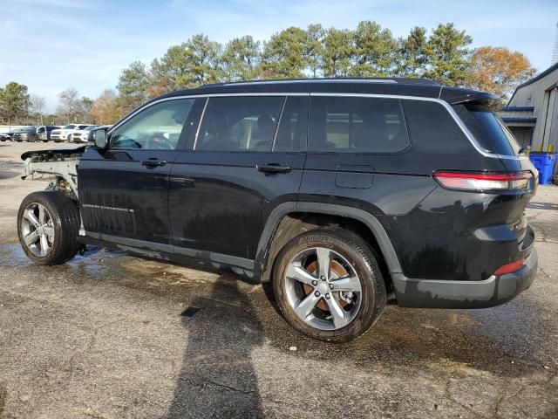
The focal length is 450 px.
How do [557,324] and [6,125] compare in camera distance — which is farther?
[6,125]

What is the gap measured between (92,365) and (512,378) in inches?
108

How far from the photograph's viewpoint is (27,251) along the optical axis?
16.5 feet

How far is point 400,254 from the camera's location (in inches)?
119

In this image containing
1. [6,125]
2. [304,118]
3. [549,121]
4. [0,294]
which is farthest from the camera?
[6,125]

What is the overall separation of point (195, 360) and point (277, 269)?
91cm

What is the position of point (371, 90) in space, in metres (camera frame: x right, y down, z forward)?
(0.68, -0.87, 3.26)

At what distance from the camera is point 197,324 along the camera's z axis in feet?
11.9

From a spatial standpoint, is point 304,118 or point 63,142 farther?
point 63,142

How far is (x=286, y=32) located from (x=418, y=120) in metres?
54.4

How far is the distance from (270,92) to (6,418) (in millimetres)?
2816

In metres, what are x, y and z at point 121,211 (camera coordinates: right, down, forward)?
(-1.51, 0.02, 4.28)

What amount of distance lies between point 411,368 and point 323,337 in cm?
65

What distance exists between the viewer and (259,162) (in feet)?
11.5

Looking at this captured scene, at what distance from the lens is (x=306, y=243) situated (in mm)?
3324

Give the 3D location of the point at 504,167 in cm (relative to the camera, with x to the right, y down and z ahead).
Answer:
(144, -27, 284)

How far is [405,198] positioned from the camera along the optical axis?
2947 millimetres

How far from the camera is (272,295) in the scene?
14.2ft

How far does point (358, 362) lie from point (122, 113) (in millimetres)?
79123

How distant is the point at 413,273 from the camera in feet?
9.91

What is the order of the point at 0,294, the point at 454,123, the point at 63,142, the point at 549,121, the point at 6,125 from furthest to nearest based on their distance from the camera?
the point at 6,125, the point at 63,142, the point at 549,121, the point at 0,294, the point at 454,123

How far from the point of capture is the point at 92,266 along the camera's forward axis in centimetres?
512

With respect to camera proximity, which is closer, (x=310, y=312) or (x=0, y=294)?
(x=310, y=312)
